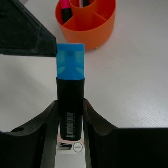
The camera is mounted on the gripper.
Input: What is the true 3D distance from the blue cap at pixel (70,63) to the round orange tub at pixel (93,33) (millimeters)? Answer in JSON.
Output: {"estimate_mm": 219}
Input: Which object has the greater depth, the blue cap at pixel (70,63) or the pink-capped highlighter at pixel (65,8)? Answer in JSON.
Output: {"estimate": "pink-capped highlighter"}
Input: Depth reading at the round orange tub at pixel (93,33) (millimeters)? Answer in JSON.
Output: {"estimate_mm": 316}
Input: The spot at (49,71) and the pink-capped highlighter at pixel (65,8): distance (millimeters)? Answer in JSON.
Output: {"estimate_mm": 169}
